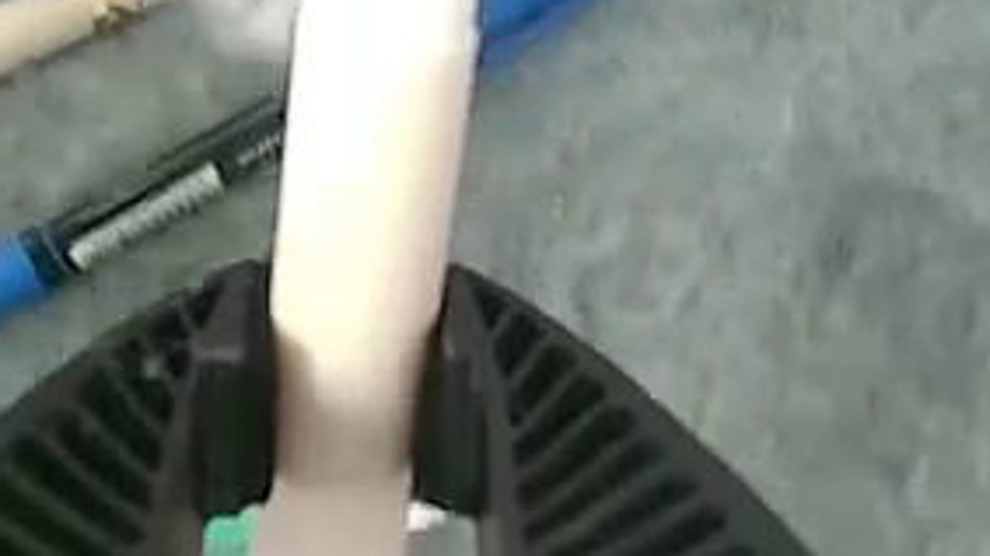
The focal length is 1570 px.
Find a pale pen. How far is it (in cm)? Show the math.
Pixel: (376, 12)
Edges: (273, 338), (422, 354)
Span in the image = sqrt((422 - 273)**2 + (354 - 338)**2) = 150 px
Physical span ~ 1.2 cm
Distance = focal length * physical span / span in the image = 1570 * 1.2 / 150 = 12.6 cm
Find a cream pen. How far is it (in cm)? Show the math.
Pixel: (358, 99)
Edges: (269, 301), (433, 319)
Span in the image = sqrt((433 - 269)**2 + (319 - 301)**2) = 165 px
Physical span ~ 1.4 cm
Distance = focal length * physical span / span in the image = 1570 * 1.4 / 165 = 13.3 cm
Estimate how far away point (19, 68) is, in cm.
28.7
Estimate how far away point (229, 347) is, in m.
0.122
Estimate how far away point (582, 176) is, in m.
0.280
